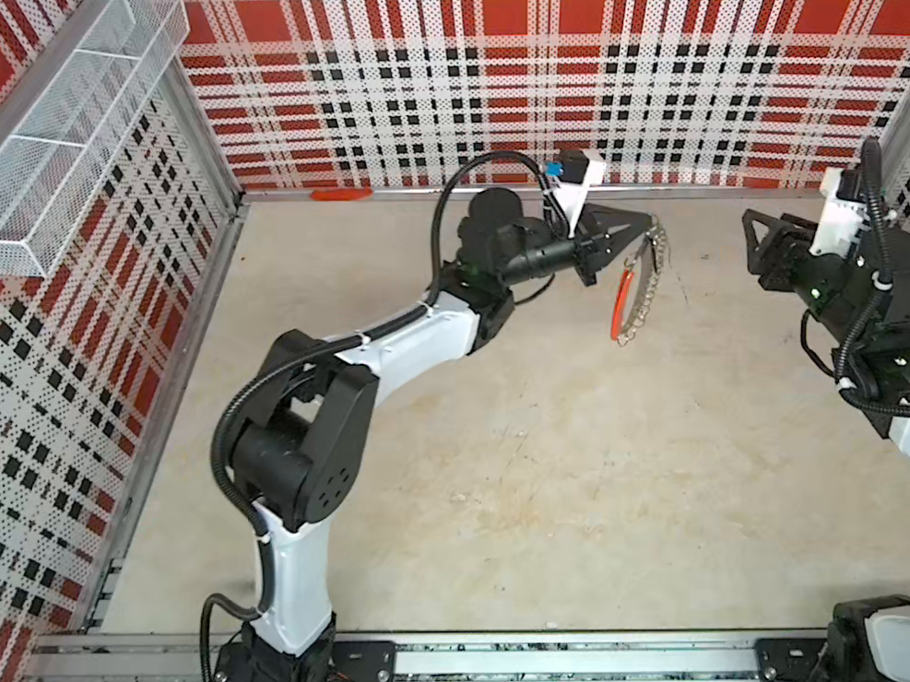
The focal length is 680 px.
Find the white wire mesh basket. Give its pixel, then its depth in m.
(22, 211), 0.703 m
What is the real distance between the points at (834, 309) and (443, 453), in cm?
53.9
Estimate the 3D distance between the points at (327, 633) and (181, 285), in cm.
68.4
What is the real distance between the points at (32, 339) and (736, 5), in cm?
103.1
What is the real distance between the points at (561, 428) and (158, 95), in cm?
81.0
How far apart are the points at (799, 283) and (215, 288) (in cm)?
90.9
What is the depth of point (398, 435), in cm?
94.4
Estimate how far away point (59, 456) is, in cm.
82.6
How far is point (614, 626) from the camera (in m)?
0.78
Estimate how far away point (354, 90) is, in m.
1.13
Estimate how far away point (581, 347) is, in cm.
103.4
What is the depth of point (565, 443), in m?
0.94
